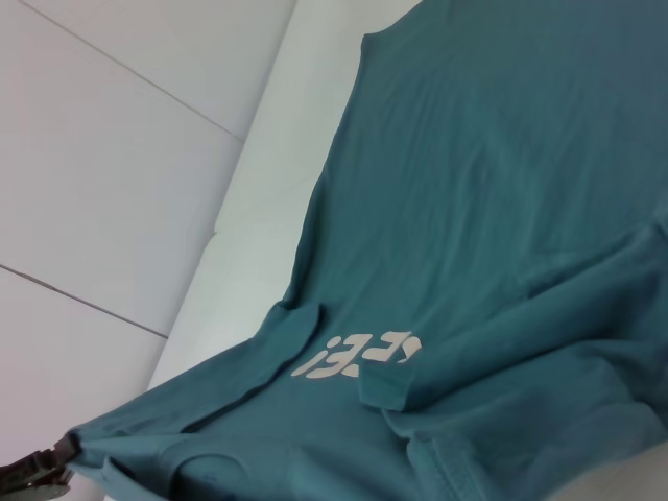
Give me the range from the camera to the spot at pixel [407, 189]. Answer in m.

Close to 0.592 m.

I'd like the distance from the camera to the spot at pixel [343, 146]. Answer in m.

Around 0.764 m.

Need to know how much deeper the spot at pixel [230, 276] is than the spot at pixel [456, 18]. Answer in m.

Looks like 0.235 m.

